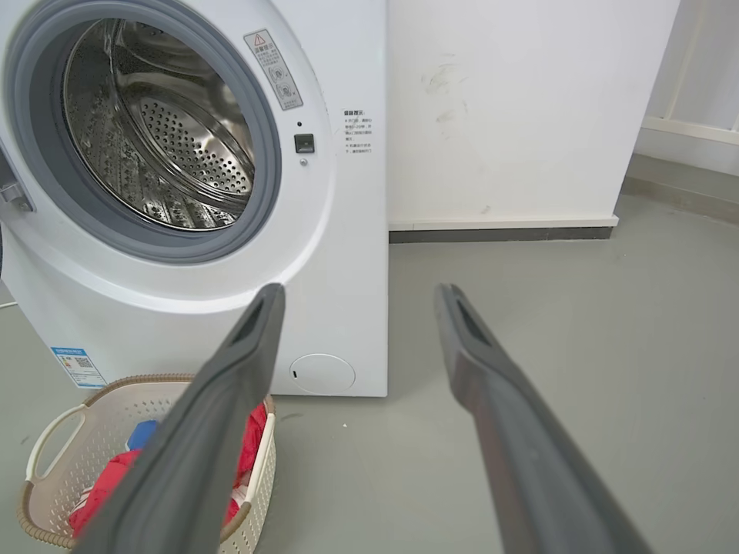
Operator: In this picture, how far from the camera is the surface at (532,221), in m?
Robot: Approximately 1.122 m.
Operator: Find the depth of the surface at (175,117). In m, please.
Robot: I'd estimate 0.772 m.
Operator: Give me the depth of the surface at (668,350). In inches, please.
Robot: Close to 31.5 in.
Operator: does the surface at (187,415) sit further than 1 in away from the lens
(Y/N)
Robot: Y
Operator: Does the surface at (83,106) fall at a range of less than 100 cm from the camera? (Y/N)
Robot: Y
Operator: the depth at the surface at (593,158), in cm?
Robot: Looks like 102.5 cm.
